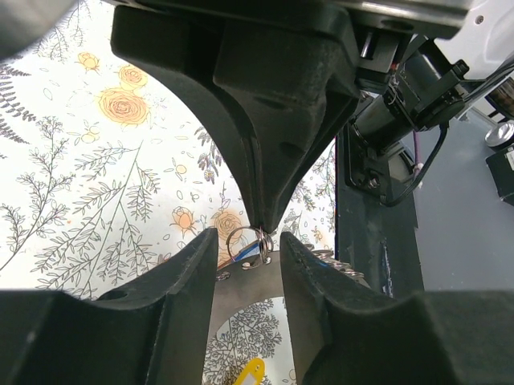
Question: How much space is there between your fingertips and the yellow key?
A) 9.0 in
B) 4.9 in
C) 16.4 in
Answer: B) 4.9 in

